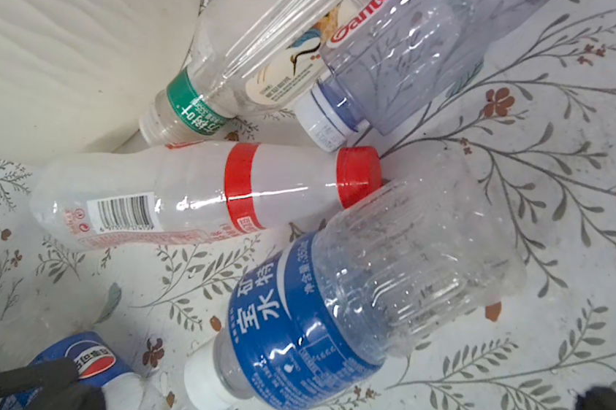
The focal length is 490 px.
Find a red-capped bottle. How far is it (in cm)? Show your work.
Pixel: (200, 197)
Edges: (201, 142), (211, 241)
Apparent size = √((211 − 201)² + (241 − 142)²) = 100 px
Physical size ≈ 5.0 cm
Distance from the camera = focal length × physical size / apparent size = 490 × 5.0 / 100 = 24.5 cm
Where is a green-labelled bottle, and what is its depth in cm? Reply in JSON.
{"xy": [255, 44], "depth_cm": 25.9}
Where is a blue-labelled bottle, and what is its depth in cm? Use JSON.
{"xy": [332, 310], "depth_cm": 19.5}
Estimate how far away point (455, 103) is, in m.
0.262
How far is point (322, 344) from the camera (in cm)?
19.5
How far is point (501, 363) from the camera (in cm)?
21.8
